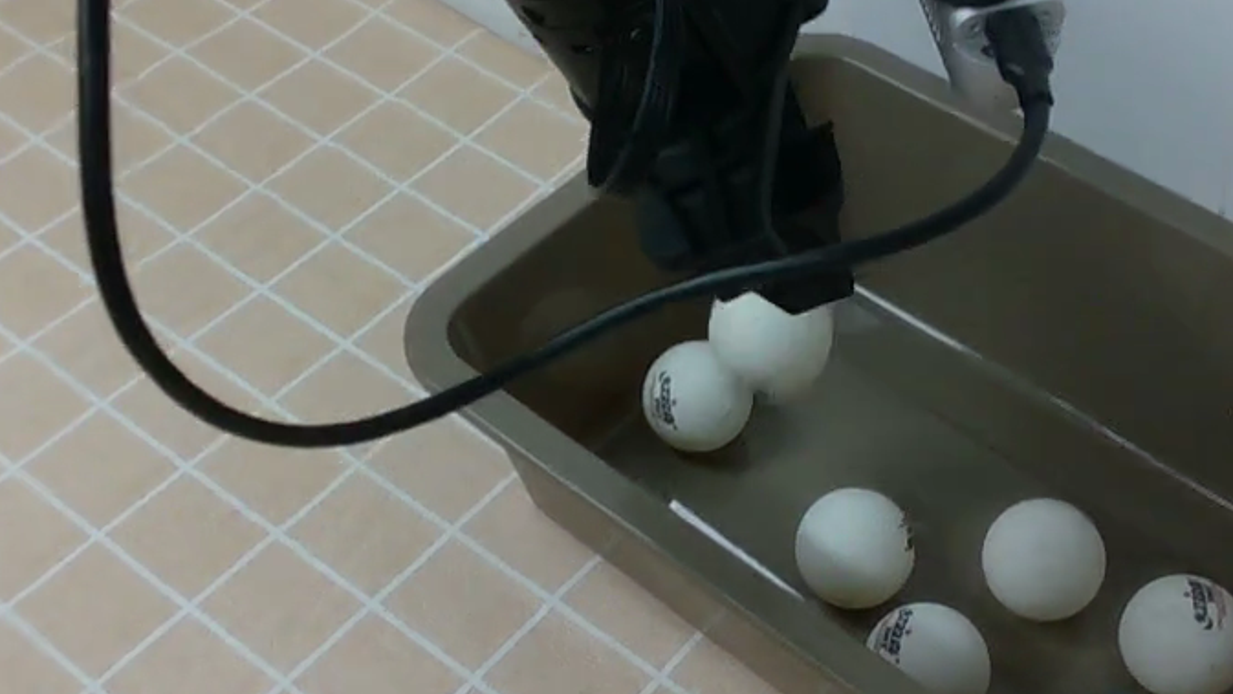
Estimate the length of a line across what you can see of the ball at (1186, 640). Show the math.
Physical size ≈ 3.9 cm
Edges: (1138, 592), (1230, 684)
Size in pixels = √((1230 − 1138)² + (684 − 592)²) = 130 px
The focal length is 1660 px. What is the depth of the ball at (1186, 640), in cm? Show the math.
Depth = focal length × physical size / size in pixels = 1660 × 3.9 / 130 = 49.8 cm
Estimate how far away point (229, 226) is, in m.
0.69
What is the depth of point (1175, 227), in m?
0.56
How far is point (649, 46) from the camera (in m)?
0.37
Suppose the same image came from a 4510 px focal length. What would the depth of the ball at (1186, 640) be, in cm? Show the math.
Depth = focal length × physical size / size in pixels = 4510 × 3.9 / 130 = 135.3 cm
